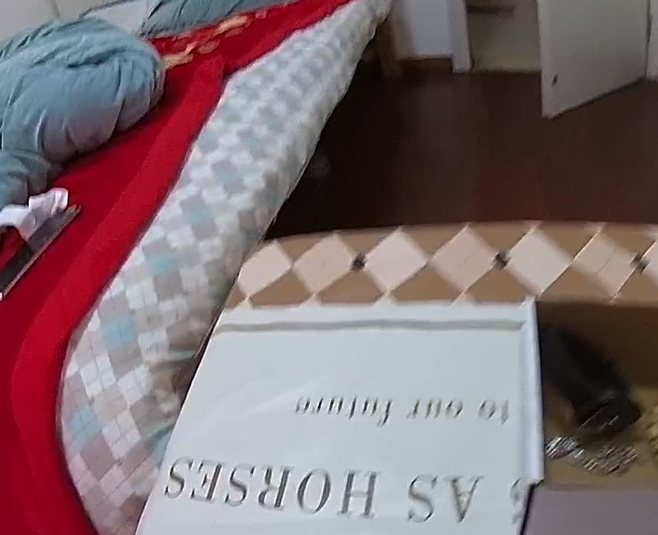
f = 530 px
What's the depth of the spot at pixel (449, 111) in this frame in cm?
183.0 cm.
Check whether the distance from the camera to the spot at pixel (496, 21) exceeds 160 cm.
Yes.
how far is it the spot at pixel (68, 68) to the spot at pixel (464, 444)
Give it in cm.
80.0 cm.
Need the camera-distance difference: the spot at pixel (440, 110) minus the spot at pixel (62, 274). Give it in cm.
138.2 cm.
